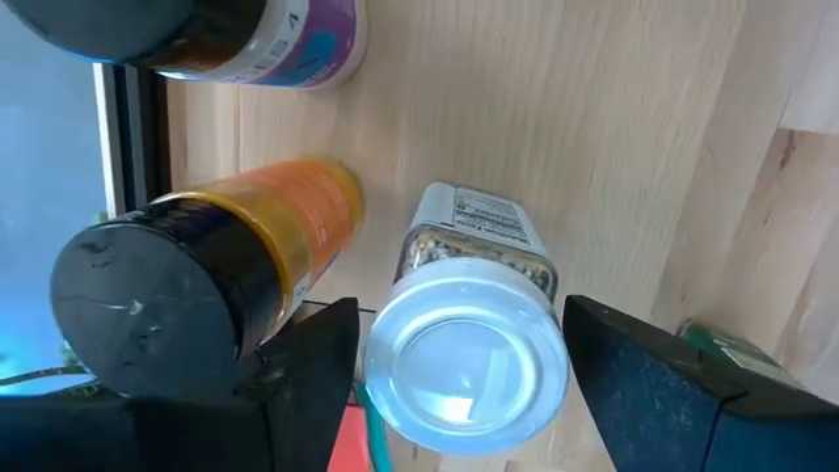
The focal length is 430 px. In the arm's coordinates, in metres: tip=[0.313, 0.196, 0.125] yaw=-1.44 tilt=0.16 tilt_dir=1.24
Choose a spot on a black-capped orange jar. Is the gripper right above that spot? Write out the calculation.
Black-capped orange jar: at (211, 281)
Spot straight below the gripper: (461, 313)
Error right in the image: about -0.050 m
Error up in the image: about 0.017 m
Image right, in the arm's axes = (cos(yaw), sin(yaw)) = (cos(-1.44), sin(-1.44)) = (0.130, -0.991)
Image up, in the arm's axes = (-sin(yaw), cos(yaw)) = (0.991, 0.130)
Move = error right * image right + error up * image up = -0.050 * (0.130, -0.991) + 0.017 * (0.991, 0.130) = (0.010, 0.052) m
Goal = tip + move = (0.313, 0.196) + (0.010, 0.052) = (0.323, 0.248) m
Length of the move = sqrt(0.010^2 + 0.052^2) = 0.053 m
Lined up (within 0.02 m)? 0.053 >= 0.02, so no
